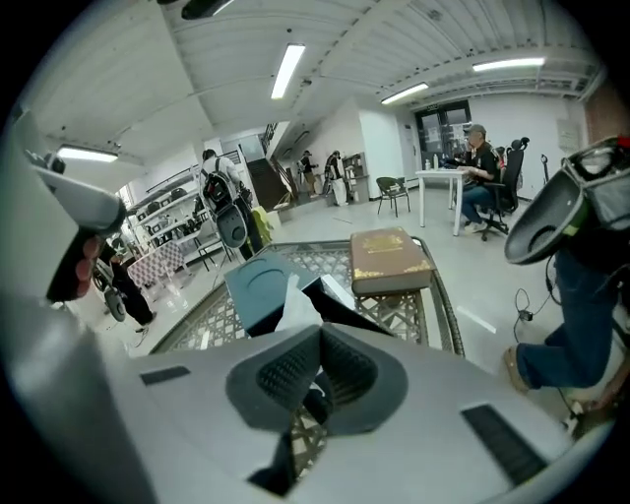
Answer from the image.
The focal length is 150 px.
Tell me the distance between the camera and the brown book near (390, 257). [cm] Roughly 29.2 cm.
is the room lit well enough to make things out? Yes, bright overhead tube lights.
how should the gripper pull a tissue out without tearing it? Pinch it lightly and pull slowly upward.
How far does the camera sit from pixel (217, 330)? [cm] Roughly 29.1 cm.
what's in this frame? A fisheye wrist view of a gripper over a patterned glass-top table with a teal tissue box and a brown book, in a white room with several people in the background.
